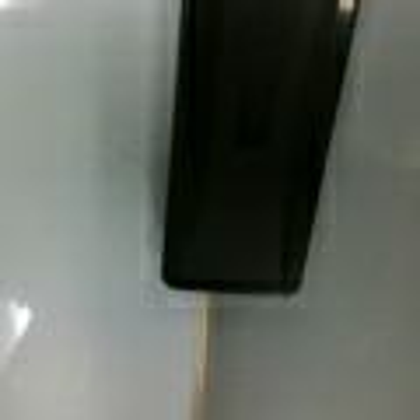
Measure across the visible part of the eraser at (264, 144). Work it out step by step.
True span ~ 4.8 cm
Endpoints: (171, 137), (328, 150)
Apparent span = sqrt((328 - 171)**2 + (150 - 137)**2) = 158 px
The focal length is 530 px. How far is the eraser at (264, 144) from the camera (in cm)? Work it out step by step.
Depth = focal length * true span / apparent span = 530 * 4.8 / 158 = 16.1 cm
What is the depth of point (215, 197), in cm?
16.8
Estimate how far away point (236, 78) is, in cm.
15.4
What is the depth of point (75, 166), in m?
0.19
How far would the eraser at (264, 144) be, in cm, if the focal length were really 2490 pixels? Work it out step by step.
Depth = focal length * true span / apparent span = 2490 * 4.8 / 158 = 75.6 cm
